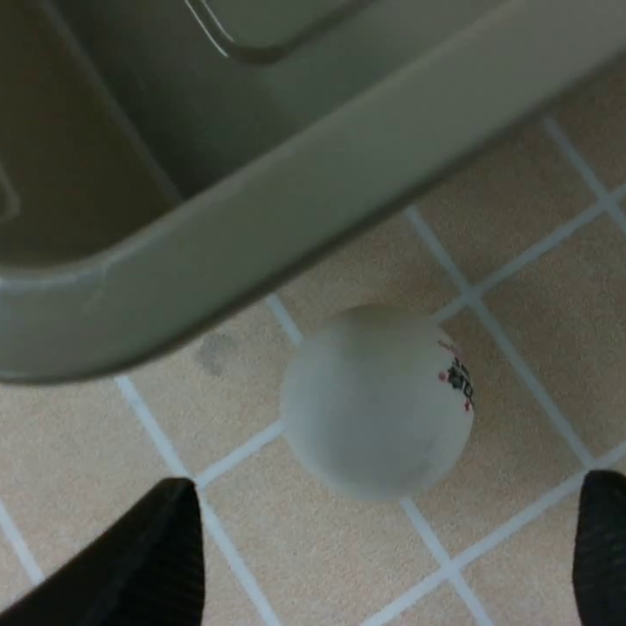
What does the printed ball located at (378, 402) measure across?
~3.8 cm.
